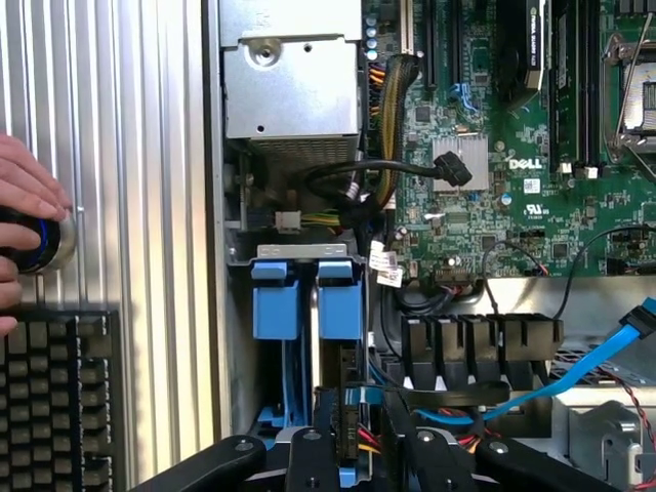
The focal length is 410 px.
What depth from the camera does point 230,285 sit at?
196 millimetres

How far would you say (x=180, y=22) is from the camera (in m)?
0.363

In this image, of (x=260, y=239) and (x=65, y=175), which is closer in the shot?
(x=260, y=239)

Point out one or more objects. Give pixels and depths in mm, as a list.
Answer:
- blue-framed grey metal disk (349, 477): 199 mm
- ribbed tabletop (122, 154): 368 mm

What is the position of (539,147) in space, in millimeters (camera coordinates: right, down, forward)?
(175, -85, 330)

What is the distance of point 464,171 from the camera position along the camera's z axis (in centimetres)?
27.0

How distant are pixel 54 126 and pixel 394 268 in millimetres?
338

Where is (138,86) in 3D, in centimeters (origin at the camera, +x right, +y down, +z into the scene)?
(-17.2, -15.0, 36.6)

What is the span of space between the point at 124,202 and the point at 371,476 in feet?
1.018

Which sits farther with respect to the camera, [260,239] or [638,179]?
[638,179]

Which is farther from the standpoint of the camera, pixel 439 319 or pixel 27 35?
pixel 27 35

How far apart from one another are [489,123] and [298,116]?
8.17 inches

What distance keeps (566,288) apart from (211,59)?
29.8 cm

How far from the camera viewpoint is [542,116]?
1.079 feet

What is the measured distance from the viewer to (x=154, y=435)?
37.4 cm

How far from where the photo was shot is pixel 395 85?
0.250 meters

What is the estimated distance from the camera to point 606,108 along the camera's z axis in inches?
12.84

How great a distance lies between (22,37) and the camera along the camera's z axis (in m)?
0.368
